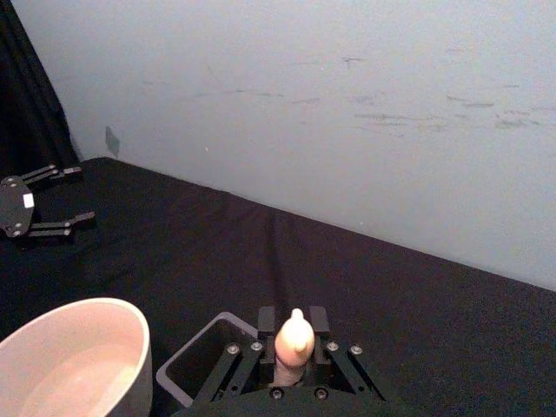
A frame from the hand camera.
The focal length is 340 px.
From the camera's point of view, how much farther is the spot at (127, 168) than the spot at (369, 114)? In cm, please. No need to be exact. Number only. 37
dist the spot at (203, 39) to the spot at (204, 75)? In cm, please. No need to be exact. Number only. 5
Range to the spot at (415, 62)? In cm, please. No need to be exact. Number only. 33
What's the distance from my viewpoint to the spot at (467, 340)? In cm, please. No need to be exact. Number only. 30
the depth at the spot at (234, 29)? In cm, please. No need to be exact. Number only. 44
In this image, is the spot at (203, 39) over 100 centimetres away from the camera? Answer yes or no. No
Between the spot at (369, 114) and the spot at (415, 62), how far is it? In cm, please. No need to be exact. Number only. 7
